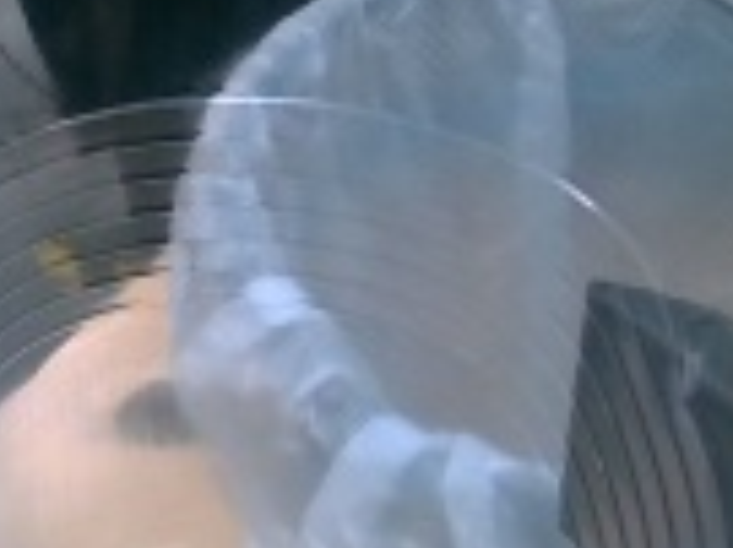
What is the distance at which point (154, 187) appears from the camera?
0.542 feet

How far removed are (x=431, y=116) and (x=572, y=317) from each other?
0.032 metres

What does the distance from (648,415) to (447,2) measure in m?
0.055

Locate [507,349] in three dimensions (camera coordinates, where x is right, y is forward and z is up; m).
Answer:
(0.018, 0.168, -0.011)

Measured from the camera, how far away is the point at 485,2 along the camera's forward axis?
14.9 centimetres

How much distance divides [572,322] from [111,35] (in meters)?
0.070

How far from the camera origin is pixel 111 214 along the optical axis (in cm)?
16.4

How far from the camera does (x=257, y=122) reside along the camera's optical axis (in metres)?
0.164

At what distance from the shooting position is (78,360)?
6.61 inches

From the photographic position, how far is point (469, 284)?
0.552 ft

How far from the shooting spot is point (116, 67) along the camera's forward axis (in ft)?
0.511

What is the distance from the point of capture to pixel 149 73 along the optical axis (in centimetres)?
15.9

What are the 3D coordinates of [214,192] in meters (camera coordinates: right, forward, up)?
(-0.022, 0.167, 0.012)

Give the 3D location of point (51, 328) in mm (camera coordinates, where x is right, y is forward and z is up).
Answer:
(-45, 163, -8)

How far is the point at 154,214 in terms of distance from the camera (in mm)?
167
